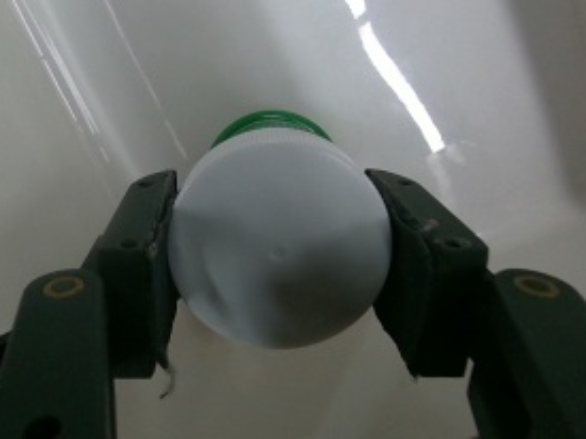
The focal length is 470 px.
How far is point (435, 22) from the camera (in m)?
0.133
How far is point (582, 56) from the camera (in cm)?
13.2
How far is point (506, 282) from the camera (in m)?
0.069
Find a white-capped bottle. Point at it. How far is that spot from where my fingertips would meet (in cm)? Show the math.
Where the fingertips would meet: at (270, 209), depth ≈ 11.2 cm
White-capped bottle: at (278, 241), depth ≈ 8.1 cm
Ahead = object depth - fingertip depth = 8.1 - 11.2 = -3.1 cm
Right of the fingertips ≈ -0.1 cm
Down from the fingertips ≈ 0.4 cm
Straight-line distance = √(ahead² + right² + down²) = √((-3.1)² + (-0.1)² + 0.4²) = 3.1 cm
